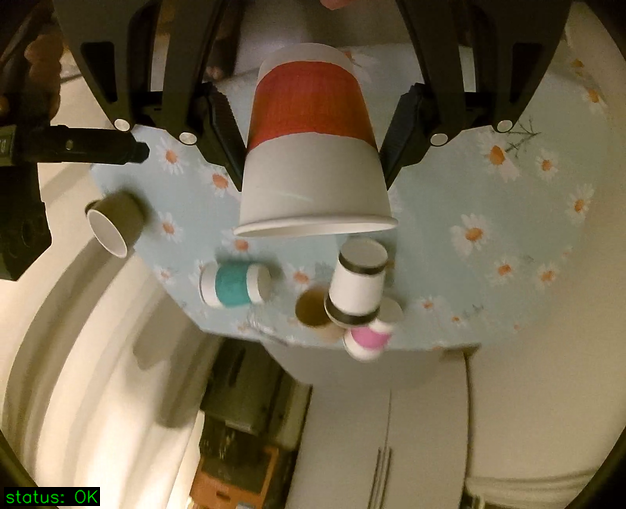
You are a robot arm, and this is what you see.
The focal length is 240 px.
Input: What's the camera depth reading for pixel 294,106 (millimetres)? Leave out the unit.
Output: 79
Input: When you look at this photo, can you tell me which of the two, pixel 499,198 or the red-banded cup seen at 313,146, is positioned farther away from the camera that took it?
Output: pixel 499,198
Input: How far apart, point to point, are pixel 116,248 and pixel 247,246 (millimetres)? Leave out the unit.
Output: 234
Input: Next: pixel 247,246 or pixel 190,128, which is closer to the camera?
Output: pixel 190,128
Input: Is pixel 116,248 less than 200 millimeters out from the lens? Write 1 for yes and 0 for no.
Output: 0
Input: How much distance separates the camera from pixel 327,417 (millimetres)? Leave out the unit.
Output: 1185
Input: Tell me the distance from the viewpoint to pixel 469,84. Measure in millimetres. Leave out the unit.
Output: 139
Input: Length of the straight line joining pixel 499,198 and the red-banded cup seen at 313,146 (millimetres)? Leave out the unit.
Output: 237
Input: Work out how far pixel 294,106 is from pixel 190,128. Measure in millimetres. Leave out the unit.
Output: 39
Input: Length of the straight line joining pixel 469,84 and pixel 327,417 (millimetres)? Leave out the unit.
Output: 1560
